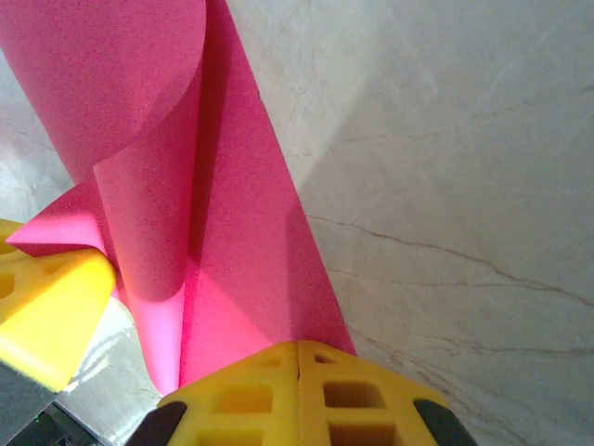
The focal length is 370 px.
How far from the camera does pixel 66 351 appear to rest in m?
0.10

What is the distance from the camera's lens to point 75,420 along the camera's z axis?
1.155 feet

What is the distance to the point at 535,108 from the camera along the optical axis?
4.5 centimetres

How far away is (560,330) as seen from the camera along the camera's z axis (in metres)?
0.05

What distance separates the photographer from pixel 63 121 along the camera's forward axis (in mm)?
120

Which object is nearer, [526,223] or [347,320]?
[526,223]

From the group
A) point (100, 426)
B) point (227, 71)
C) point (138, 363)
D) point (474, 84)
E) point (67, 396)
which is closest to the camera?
point (474, 84)

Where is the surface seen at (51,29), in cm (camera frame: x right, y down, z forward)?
(-6.8, -5.5, 10.2)

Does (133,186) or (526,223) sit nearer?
(526,223)

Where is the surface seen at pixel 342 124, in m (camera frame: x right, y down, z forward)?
(0.009, -0.017, 0.062)

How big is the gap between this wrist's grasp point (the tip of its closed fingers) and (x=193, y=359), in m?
0.05

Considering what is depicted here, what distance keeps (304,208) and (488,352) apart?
42 millimetres

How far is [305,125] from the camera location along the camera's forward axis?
0.218 ft

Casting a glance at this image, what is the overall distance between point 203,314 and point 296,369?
4.5 cm

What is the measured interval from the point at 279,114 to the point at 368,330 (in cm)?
4.7

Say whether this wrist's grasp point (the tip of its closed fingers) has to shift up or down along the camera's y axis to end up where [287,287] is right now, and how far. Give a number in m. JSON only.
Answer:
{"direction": "up", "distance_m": 0.020}

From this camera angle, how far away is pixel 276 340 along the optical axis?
96 mm

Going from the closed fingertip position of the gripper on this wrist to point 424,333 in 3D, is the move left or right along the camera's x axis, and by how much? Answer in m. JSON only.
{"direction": "right", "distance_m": 0.023}

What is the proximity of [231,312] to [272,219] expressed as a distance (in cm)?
3.6

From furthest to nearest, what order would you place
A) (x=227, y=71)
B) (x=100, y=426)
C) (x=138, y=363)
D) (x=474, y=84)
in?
(x=100, y=426) > (x=138, y=363) > (x=227, y=71) > (x=474, y=84)

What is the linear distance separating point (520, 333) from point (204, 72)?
0.07 metres

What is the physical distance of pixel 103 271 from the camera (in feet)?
0.38

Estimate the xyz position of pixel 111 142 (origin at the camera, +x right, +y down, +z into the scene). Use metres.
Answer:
(-0.054, -0.024, 0.108)

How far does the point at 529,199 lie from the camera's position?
0.05 m

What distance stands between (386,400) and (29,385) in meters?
0.10

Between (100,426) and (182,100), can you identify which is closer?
(182,100)

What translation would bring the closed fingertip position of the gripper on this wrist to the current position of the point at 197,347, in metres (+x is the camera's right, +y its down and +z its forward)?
(-0.034, 0.006, 0.029)
